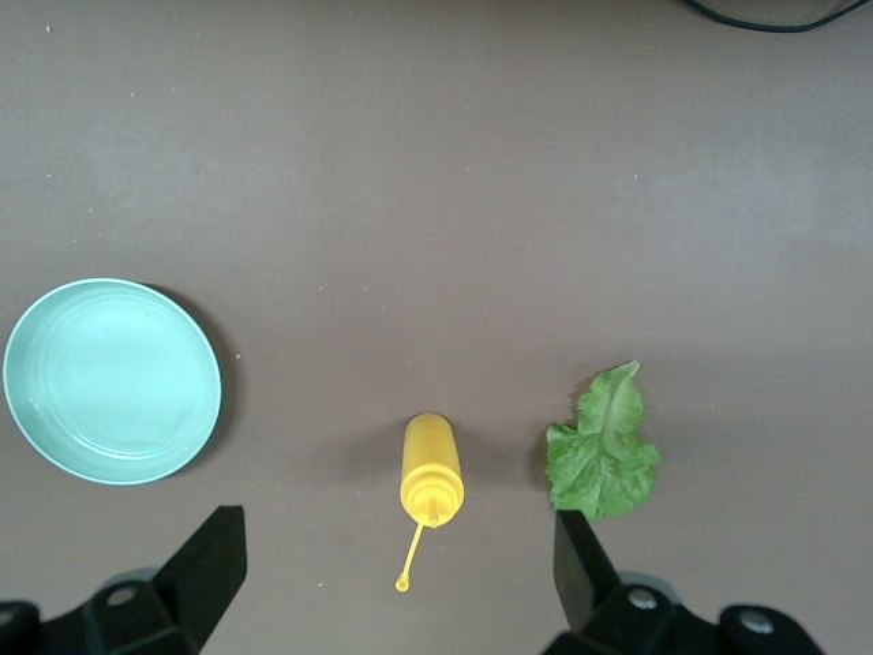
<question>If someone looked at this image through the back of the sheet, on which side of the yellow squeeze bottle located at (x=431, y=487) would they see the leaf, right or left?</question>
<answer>Left.</answer>
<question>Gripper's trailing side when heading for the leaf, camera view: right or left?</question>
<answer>Left.</answer>
